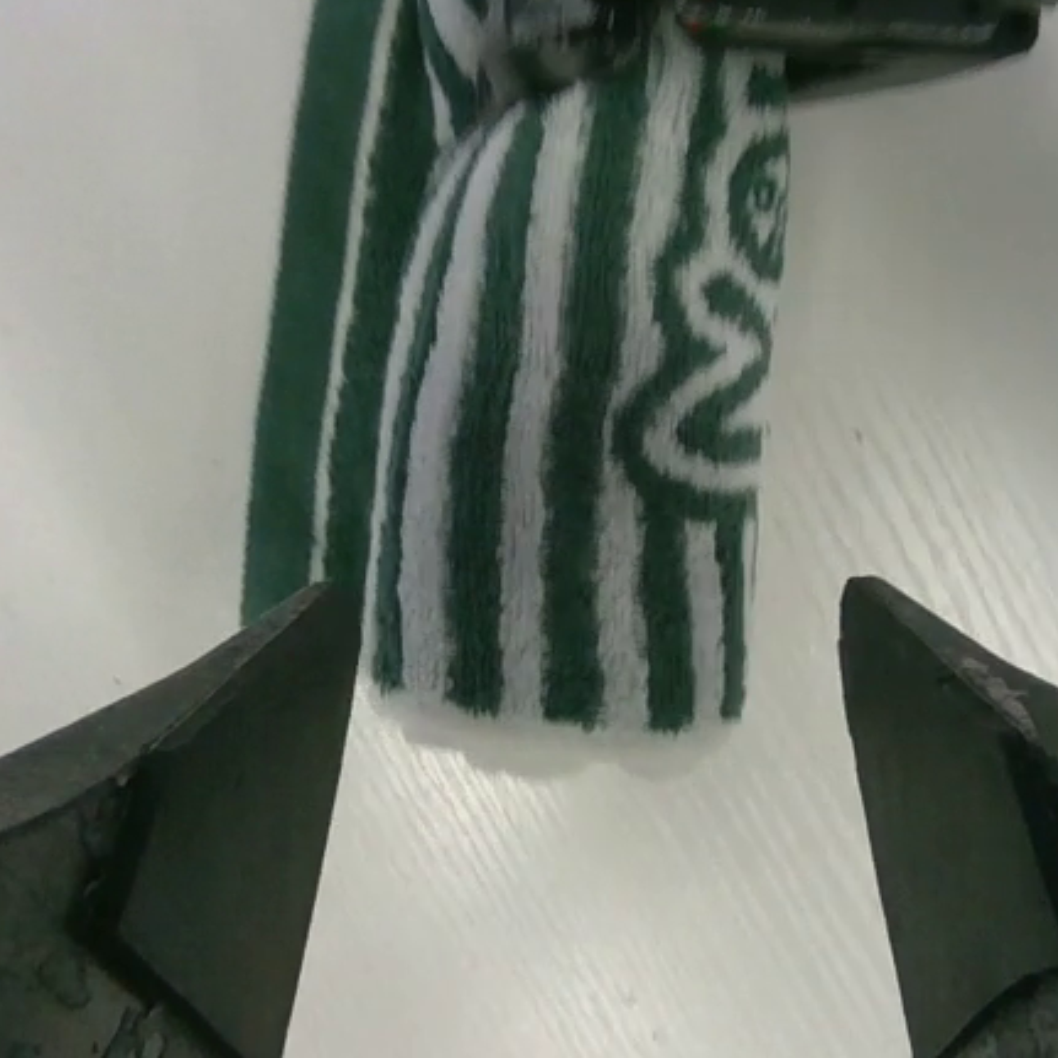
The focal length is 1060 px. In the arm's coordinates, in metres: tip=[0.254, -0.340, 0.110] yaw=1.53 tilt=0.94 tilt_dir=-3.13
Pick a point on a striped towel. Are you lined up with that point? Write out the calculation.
Striped towel: pixel (573, 470)
Where the gripper would land if it went straight down: (622, 582)
Gap right in the image ≈ -0.009 m
Gap up in the image ≈ 0.023 m
Image right, in the arm's axes = (cos(yaw), sin(yaw)) = (cos(1.53), sin(1.53)) = (0.041, 0.999)
Image up, in the arm's axes = (-sin(yaw), cos(yaw)) = (-0.999, 0.041)
Move = gap right · image right + gap up · image up = -0.009 · (0.041, 0.999) + 0.023 · (-0.999, 0.041) = (-0.023, -0.008) m
New position = tip + move = (0.254, -0.340) + (-0.023, -0.008) = (0.231, -0.348) m
Distance to move = √((-0.023)² + (-0.008)²) = 0.024 m
Lined up (within 0.02 m)? 0.024 ≥ 0.02, so no
